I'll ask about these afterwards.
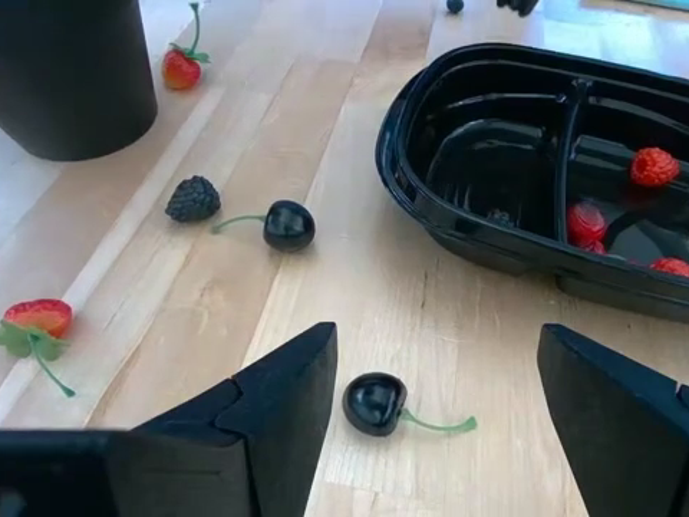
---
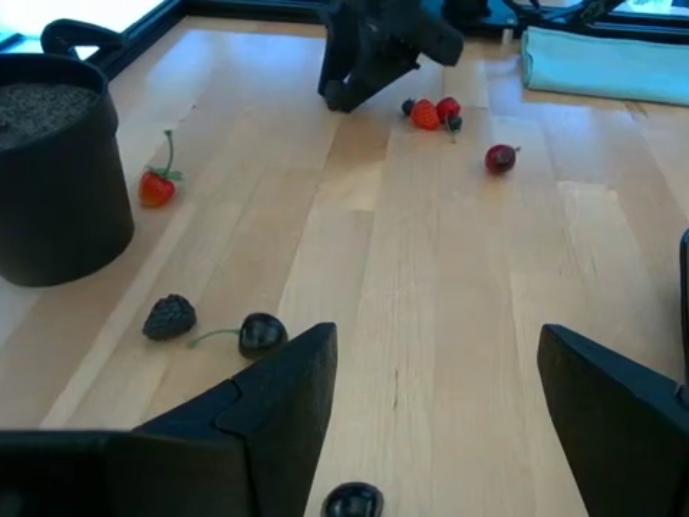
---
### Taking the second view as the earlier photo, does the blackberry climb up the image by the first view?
Yes.

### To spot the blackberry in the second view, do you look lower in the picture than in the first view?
Yes.

